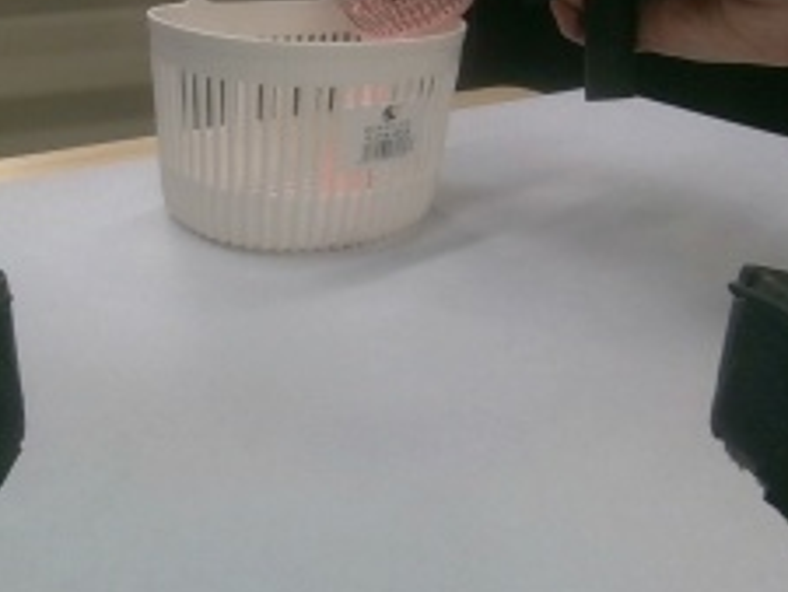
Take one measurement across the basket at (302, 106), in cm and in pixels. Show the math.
Real span: about 14.0 cm
Edge pixels: (152, 50), (448, 103)
Apparent span = sqrt((448 - 152)^2 + (103 - 50)^2) = 301 px
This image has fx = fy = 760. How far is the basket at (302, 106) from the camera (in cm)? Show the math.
Depth = focal length * real span / apparent span = 760 * 14.0 / 301 = 35.3 cm
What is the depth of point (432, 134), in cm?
36.8
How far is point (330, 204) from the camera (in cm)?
34.8
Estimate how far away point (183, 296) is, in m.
0.322
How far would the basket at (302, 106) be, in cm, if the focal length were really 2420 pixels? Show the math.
Depth = focal length * real span / apparent span = 2420 * 14.0 / 301 = 112.6 cm
